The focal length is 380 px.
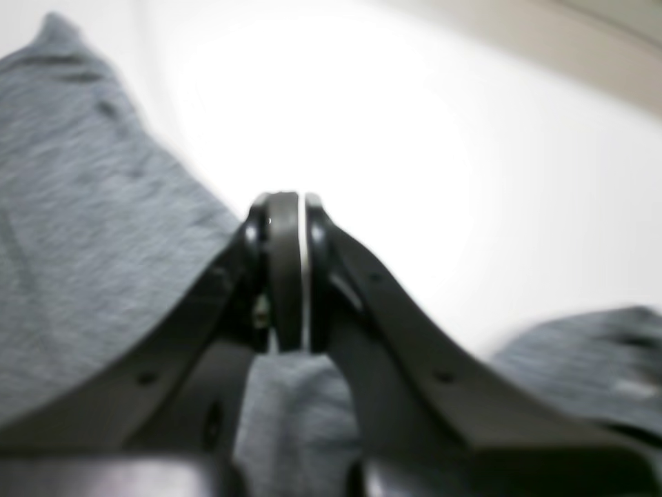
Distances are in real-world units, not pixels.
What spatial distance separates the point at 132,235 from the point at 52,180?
0.239 ft

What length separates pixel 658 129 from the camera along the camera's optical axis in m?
0.264

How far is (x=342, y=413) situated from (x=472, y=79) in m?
0.238

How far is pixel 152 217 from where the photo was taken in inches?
8.91

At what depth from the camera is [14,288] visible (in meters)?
0.209

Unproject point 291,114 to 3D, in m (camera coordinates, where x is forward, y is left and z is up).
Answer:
(0.257, 0.028, 0.091)

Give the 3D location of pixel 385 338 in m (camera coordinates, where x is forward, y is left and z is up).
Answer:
(0.066, -0.009, -0.016)

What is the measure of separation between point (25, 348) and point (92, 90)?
0.596ft

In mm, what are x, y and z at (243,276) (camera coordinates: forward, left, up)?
(85, 20, -6)

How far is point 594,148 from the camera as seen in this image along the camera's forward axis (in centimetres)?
25.7

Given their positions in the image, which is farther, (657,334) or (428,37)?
(428,37)

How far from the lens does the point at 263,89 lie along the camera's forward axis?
26.4 centimetres

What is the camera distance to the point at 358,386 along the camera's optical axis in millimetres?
83

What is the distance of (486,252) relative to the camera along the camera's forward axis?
0.744 ft

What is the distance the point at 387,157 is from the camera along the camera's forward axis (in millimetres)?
247

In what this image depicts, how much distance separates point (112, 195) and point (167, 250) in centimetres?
5.6

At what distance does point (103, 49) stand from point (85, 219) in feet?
0.469

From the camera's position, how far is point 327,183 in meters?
0.239

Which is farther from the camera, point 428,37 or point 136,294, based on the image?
point 428,37

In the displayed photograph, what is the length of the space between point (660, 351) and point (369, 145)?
194 mm
